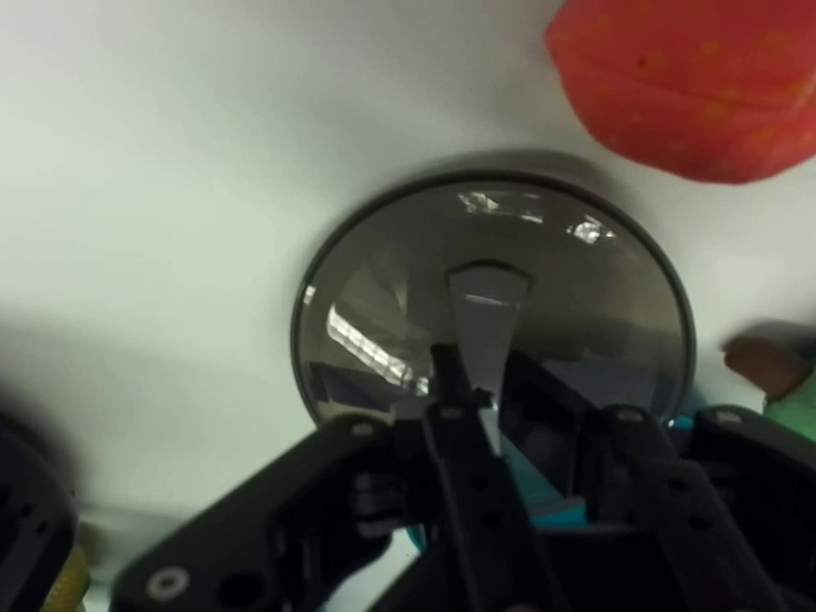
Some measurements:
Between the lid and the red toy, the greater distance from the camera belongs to the lid.
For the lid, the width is 5.8 cm.
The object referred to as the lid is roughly 10.7 cm long.
